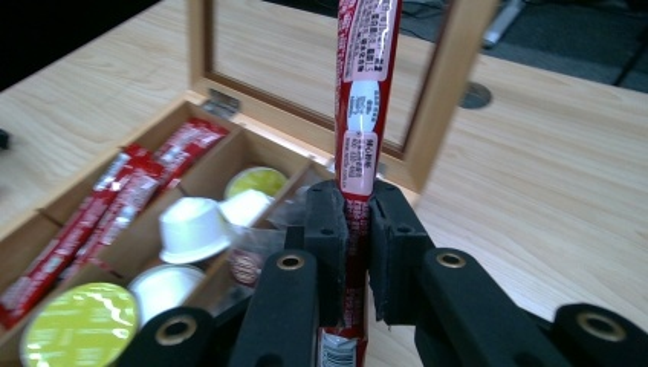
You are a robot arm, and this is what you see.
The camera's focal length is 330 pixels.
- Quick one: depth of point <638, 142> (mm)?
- About 320 mm
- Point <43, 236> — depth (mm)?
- About 240 mm
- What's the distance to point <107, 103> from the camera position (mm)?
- About 422 mm
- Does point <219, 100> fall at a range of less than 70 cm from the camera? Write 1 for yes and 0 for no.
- 1
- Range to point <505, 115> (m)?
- About 0.355 m
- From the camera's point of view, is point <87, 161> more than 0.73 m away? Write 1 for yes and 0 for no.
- 0
